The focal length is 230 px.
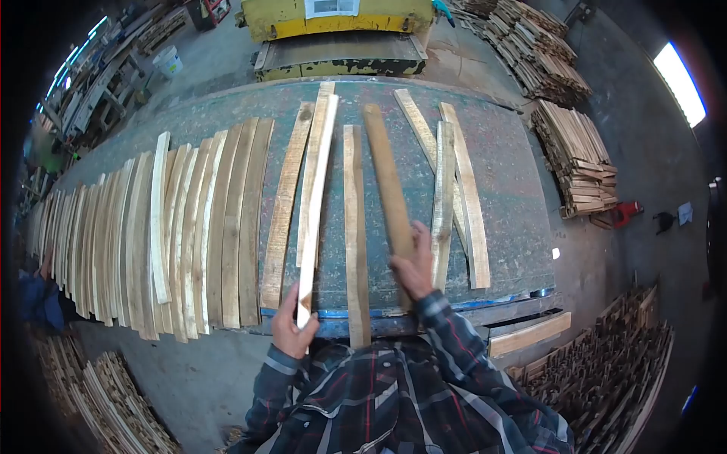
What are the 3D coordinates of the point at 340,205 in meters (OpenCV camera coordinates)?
(-0.071, -0.077, 0.552)

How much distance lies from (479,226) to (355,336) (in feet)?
1.290

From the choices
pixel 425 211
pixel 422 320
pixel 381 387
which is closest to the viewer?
pixel 381 387

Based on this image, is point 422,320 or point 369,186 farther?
point 369,186

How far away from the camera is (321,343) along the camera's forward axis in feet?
1.876

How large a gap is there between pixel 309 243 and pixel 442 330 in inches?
11.42

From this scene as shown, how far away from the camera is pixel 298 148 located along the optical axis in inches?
21.43

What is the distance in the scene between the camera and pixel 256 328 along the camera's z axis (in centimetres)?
47.7

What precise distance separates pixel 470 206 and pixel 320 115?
46.1cm

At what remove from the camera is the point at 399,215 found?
0.514 meters

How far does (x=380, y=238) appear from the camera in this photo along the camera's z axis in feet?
1.793

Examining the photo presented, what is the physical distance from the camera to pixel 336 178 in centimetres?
56.2

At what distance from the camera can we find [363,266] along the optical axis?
1.685 ft

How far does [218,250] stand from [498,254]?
72.2cm

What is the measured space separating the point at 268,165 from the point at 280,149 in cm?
5.4

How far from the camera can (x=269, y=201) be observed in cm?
53.0

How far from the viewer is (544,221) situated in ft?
2.016

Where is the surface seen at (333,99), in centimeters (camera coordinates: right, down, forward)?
(-8.5, -32.2, 47.1)

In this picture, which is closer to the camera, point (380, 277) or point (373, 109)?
point (380, 277)

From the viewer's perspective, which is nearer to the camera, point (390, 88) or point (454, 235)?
point (454, 235)

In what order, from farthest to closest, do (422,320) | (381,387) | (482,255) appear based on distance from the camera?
(482,255), (422,320), (381,387)

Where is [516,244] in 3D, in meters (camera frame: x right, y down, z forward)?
(0.426, 0.020, 0.583)

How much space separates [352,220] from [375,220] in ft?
0.193
